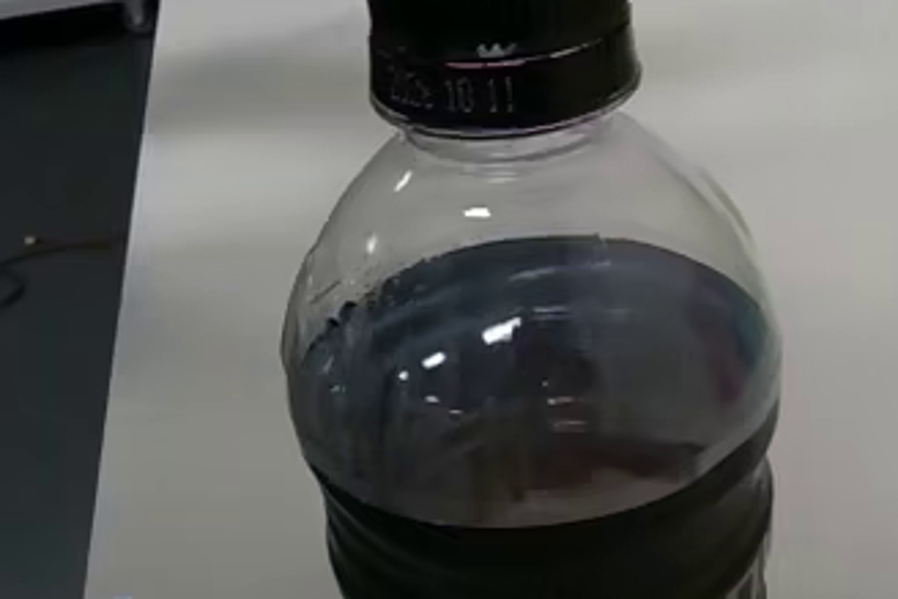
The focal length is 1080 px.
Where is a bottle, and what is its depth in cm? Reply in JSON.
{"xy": [546, 474], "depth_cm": 12.4}
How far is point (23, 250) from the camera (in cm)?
218.7
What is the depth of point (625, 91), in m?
0.123
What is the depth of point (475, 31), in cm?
11.2
